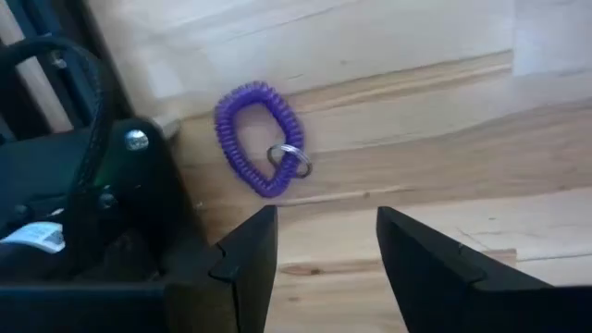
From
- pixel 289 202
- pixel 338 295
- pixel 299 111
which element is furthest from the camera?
pixel 338 295

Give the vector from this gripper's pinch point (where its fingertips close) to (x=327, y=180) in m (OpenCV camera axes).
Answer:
(0.005, -0.013, 0.045)

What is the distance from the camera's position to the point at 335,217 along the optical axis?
0.164 m

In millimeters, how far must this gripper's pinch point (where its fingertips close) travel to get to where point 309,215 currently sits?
58

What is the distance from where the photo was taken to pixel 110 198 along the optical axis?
0.494ft

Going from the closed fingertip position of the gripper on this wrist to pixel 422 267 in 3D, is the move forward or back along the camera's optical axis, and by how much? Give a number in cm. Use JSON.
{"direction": "back", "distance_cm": 3.7}

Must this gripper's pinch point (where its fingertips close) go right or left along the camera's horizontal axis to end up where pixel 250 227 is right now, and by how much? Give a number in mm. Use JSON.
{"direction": "left", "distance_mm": 23}

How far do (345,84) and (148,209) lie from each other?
0.114 metres

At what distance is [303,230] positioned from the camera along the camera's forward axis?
0.563 ft

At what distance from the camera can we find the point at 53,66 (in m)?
0.130

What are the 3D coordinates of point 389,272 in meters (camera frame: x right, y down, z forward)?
(0.029, 0.032, 0.093)

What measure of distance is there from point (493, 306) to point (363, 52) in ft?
0.343

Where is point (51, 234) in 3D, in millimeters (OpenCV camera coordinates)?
(-111, 29, 133)

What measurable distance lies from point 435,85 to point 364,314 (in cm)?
14.6

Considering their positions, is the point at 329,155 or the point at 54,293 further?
the point at 329,155

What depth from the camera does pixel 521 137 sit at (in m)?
0.130

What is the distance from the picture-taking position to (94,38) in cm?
13.7

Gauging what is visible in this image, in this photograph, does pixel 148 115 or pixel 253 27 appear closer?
pixel 253 27

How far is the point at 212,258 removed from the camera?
6.6 centimetres

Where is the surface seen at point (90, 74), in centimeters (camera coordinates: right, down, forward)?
(-9.2, -4.2, 13.1)

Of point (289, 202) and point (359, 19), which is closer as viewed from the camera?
point (359, 19)

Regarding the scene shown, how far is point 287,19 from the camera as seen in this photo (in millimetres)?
125

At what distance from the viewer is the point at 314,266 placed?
0.182 m

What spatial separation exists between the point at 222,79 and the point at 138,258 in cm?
9.9

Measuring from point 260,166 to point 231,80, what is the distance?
0.045 metres

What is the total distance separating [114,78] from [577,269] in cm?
25.7

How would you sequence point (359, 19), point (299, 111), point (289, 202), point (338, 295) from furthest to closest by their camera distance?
point (338, 295) → point (289, 202) → point (299, 111) → point (359, 19)
